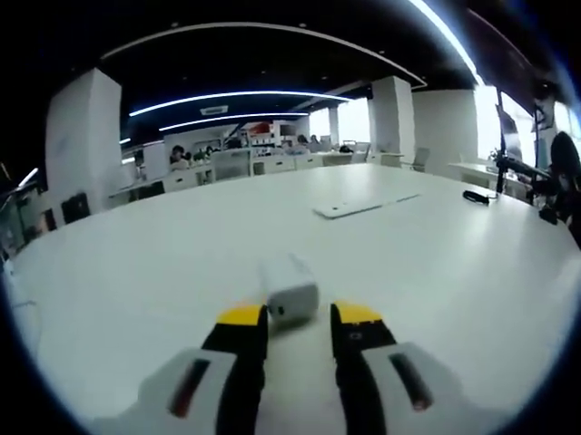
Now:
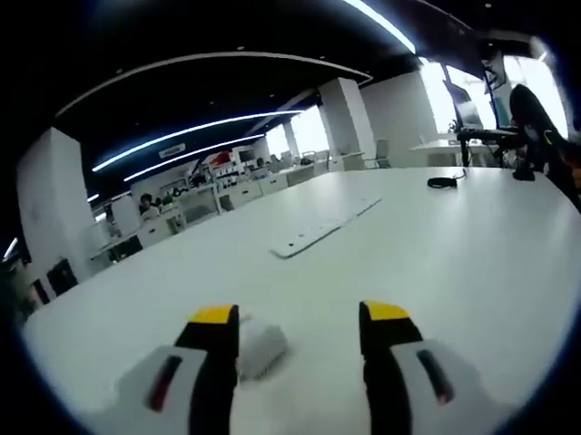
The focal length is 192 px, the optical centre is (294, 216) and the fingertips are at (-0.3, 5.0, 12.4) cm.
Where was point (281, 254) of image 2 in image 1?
[325, 214]
